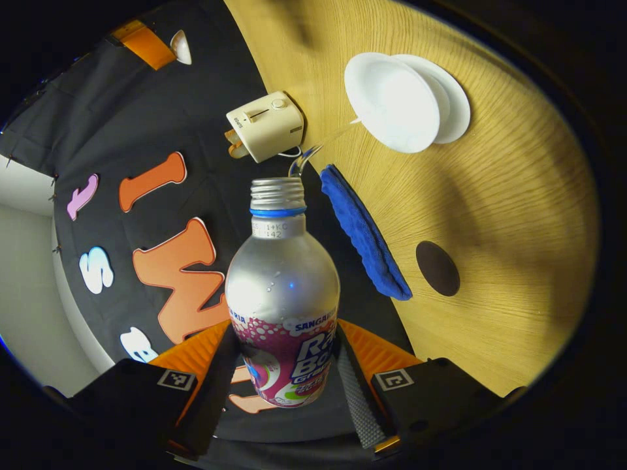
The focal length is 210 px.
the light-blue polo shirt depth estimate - not in the image
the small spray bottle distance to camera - small spray bottle not visible
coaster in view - yes
